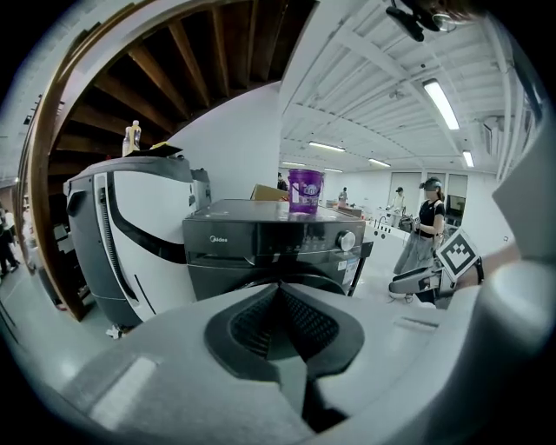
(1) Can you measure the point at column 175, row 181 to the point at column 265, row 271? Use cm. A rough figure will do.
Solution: 51
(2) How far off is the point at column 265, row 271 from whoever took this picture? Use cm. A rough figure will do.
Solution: 36
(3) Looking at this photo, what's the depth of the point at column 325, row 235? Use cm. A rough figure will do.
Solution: 38
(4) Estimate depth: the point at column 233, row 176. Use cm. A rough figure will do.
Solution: 157
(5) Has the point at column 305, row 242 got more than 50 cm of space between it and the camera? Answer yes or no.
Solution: no
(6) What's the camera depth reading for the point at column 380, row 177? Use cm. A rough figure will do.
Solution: 467
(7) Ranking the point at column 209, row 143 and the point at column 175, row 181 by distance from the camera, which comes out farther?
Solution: point at column 209, row 143
